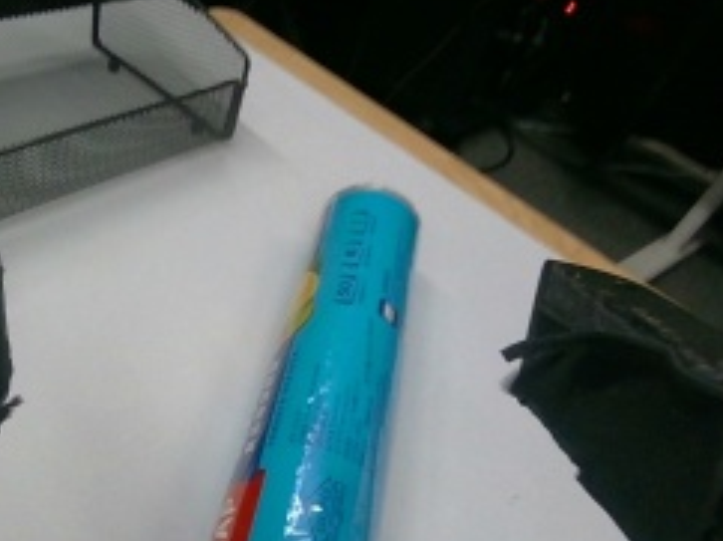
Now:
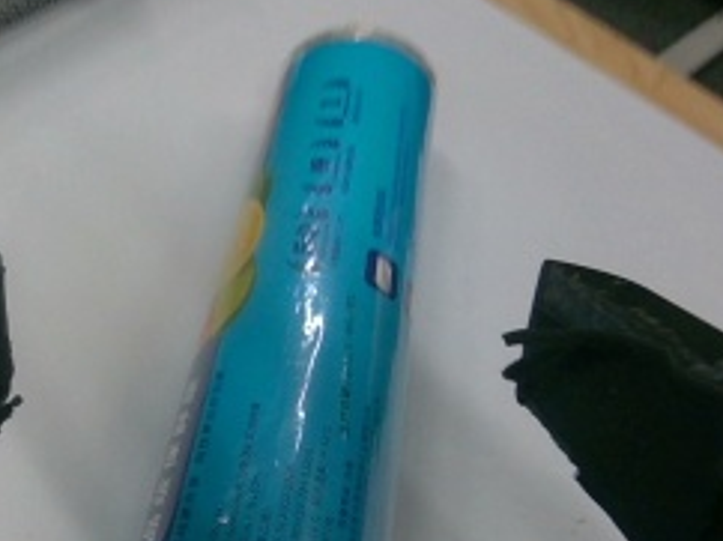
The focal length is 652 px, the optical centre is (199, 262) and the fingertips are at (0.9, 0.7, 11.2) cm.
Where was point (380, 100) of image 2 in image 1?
[387, 223]
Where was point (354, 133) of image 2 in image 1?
[371, 238]
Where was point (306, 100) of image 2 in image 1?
[341, 219]
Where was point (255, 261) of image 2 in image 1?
[313, 301]
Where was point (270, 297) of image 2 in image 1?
[322, 317]
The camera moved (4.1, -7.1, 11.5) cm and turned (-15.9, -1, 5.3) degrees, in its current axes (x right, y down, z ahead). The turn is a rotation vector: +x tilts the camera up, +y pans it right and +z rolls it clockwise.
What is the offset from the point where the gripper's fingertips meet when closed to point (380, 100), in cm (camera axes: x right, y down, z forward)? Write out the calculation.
Same point in image 1: (387, 223)
Lens distortion: small
Corrected for the turn = (387, 223) rotated by (15.9, 1, -5.3) degrees = (398, 13)
Parallax in y = 13 - 100 = -87 px
Pixels from centre = 13 - 262 = -249 px
Depth = (focal length × move down - pixels from centre × move ahead) / parallax = (652 × (-7.1) - (-249) × 11.5) / (-87) = (-4629.2 - (-2863.5)) / (-87) = -1765.7 / (-87) = 20.3 cm
Right of the camera = (x - centre x) × depth / focal length = (380 - 199) × 20.3 / 652 = 5.6 cm
Down from the camera = (y - centre y) × depth / focal length = (100 - 262) × 20.3 / 652 = -5.0 cm
From the fingertips = (right, down, depth) - fingertips = (5.6, -5.0, 20.3) - (0.9, 0.7, 11.2) = (4.7, -5.7, 9.1) cm
Between the fingers? no
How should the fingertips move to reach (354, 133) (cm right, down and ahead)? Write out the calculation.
Same point in image 1: (371, 238)
Lens distortion: small
Corrected for the turn = (371, 238) rotated by (15.9, 1, -5.3) degrees = (381, 32)
Parallax in y = 32 - 133 = -101 px
Pixels from centre = 32 - 262 = -230 px
Depth = (focal length × move down - pixels from centre × move ahead) / parallax = (652 × (-7.1) - (-230) × 11.5) / (-101) = (-4629.2 - (-2645)) / (-101) = -1984.2 / (-101) = 19.6 cm
Right of the camera = (x - centre x) × depth / focal length = (354 - 199) × 19.6 / 652 = 4.7 cm
Down from the camera = (y - centre y) × depth / focal length = (133 - 262) × 19.6 / 652 = -3.9 cm
From the fingertips = (right, down, depth) - fingertips = (4.7, -3.9, 19.6) - (0.9, 0.7, 11.2) = (3.8, -4.6, 8.4) cm
Between the fingers? no
